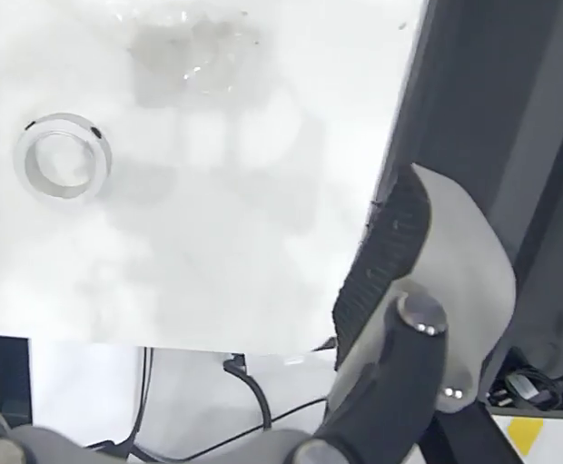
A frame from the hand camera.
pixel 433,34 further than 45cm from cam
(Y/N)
Y

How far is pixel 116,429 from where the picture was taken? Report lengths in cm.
~62.2cm

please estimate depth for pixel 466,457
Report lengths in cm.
~8.4cm

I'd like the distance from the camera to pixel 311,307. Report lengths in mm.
~285mm

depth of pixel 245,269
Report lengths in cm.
~26.3cm

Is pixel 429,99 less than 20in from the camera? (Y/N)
N

